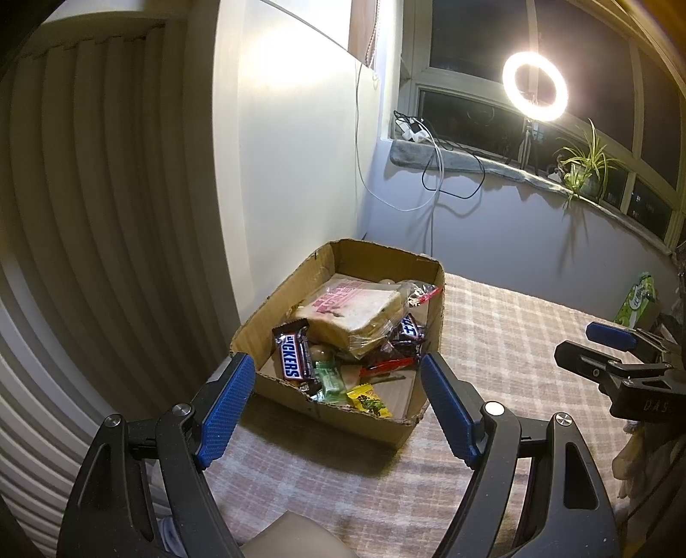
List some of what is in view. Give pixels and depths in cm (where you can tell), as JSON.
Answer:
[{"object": "wrapped sandwich", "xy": [356, 316], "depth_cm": 24.5}, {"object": "potted plant", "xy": [588, 167]}, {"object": "yellow packet", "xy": [368, 401], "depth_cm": 21.0}, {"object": "ring light", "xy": [534, 85]}, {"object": "green snack bag", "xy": [638, 298]}, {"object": "checked tablecloth", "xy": [506, 342], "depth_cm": 30.3}]

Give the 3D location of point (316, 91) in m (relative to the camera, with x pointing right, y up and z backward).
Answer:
(-0.031, 0.263, -0.288)

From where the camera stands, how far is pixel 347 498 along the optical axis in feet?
0.486

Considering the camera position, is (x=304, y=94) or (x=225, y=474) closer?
(x=225, y=474)

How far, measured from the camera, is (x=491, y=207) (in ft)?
2.246

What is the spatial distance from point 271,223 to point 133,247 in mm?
160

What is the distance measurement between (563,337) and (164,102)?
0.594m

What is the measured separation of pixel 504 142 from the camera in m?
1.116

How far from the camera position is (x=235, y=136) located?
18.0 cm

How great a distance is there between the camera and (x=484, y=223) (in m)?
0.716

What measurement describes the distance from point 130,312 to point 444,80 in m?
1.595

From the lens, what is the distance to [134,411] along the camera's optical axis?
24.2 cm

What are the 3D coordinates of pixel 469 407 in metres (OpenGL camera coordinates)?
(0.041, -0.039, -0.070)

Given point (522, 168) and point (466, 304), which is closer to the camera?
point (466, 304)

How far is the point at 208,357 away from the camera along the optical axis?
33.0 centimetres

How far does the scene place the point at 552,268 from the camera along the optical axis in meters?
0.685

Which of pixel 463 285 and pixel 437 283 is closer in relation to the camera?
pixel 437 283

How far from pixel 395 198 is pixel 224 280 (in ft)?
2.182
